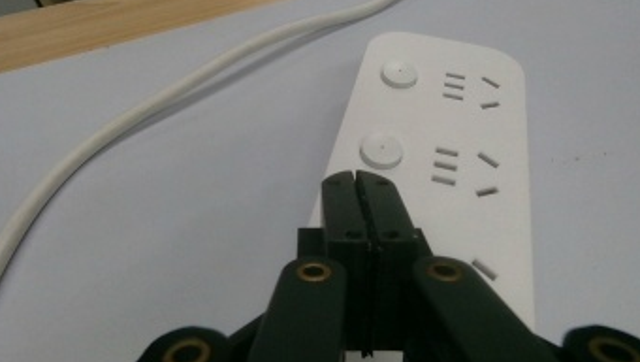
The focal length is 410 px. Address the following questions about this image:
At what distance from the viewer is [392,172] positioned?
0.453 ft

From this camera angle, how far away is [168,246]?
0.500ft

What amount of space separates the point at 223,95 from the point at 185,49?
0.042 meters

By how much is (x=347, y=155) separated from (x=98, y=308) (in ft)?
0.329

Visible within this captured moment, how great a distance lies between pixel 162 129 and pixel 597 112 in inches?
8.25

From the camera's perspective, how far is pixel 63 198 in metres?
0.163

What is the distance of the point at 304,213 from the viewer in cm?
16.2

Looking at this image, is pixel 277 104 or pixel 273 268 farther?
pixel 277 104

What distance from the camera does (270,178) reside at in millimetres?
172

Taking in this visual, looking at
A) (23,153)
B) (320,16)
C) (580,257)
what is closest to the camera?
(580,257)

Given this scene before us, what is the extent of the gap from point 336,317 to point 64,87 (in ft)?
0.666

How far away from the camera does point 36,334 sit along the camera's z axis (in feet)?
0.432

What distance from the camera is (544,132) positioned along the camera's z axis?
0.193m

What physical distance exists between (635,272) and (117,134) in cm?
21.7

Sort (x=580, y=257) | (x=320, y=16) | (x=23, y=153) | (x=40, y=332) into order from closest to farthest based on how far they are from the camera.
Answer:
1. (x=40, y=332)
2. (x=580, y=257)
3. (x=23, y=153)
4. (x=320, y=16)

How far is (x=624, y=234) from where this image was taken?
16.1 centimetres

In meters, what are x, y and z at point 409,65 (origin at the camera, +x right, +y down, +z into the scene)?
(0.036, -0.047, 0.168)

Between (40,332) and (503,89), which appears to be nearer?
(40,332)

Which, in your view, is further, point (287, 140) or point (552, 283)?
point (287, 140)

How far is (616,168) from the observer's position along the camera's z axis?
181 millimetres

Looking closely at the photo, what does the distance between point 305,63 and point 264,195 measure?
86 mm

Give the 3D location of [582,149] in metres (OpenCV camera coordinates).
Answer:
(0.120, -0.014, 0.187)

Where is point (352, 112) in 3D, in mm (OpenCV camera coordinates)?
(12, -26, 155)
